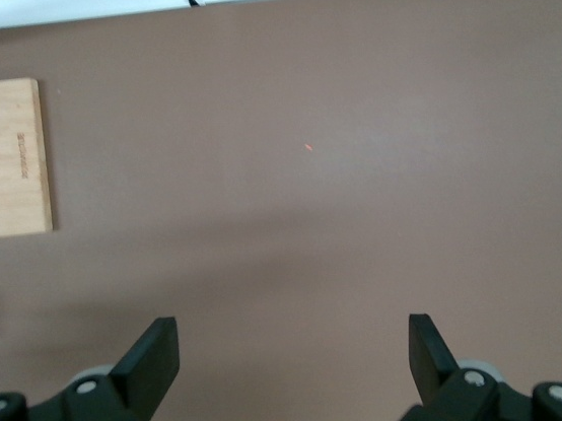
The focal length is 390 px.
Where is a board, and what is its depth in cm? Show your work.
Position in the image: (20, 188)
Opposite edges: (10, 80), (22, 233)
Apparent size = √((22 − 10)² + (233 − 80)²) = 153 px
Real size ≈ 23.6 cm
Depth = focal length × real size ÷ apparent size = 390 × 23.6 ÷ 153 = 60.2 cm
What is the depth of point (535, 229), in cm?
60.9
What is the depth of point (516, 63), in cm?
61.0
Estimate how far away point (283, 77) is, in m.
0.611
